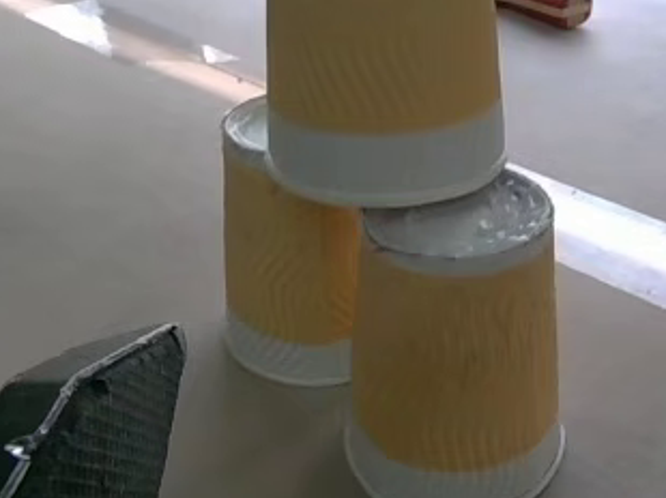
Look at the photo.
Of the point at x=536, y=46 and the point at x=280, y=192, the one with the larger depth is the point at x=536, y=46.
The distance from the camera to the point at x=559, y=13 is 58 centimetres.
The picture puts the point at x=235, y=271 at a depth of 30 centimetres.
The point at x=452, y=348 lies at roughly 22 centimetres from the camera.
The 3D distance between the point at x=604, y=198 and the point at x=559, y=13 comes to 25 centimetres.
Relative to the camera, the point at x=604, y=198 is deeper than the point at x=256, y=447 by 11 centimetres.
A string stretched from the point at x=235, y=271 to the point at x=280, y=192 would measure 4 centimetres.
